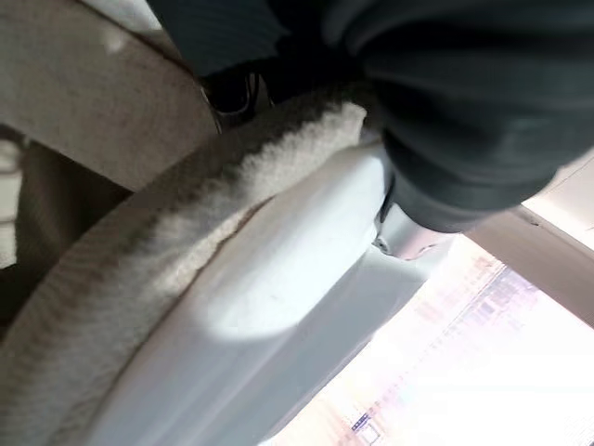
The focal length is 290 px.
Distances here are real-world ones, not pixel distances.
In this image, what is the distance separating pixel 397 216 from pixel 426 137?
27mm

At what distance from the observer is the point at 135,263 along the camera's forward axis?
64mm

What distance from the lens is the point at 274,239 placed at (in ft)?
0.24

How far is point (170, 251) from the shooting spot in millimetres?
66

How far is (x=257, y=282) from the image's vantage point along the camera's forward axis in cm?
7.4

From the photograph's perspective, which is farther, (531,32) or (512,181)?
(512,181)

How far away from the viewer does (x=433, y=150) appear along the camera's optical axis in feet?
0.20

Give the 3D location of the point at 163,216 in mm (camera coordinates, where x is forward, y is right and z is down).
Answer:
(65, -31, -5)

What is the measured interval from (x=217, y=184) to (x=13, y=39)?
0.269 ft

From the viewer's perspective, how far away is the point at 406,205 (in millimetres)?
78

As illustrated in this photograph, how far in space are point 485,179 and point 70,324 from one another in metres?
0.09

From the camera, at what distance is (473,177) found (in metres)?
0.06

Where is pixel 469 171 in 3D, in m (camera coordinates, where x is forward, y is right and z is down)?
(0.061, 0.035, -0.014)

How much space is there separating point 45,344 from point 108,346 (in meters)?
0.01

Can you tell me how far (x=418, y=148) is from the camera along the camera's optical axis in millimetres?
64

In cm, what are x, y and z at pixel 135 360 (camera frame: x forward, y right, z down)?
(7.1, -4.1, 3.0)

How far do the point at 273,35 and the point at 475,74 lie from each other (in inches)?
1.66

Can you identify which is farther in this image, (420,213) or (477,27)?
(420,213)

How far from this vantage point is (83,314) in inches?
2.43

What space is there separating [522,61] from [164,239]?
0.239 ft

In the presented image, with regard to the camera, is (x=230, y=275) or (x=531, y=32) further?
(x=230, y=275)
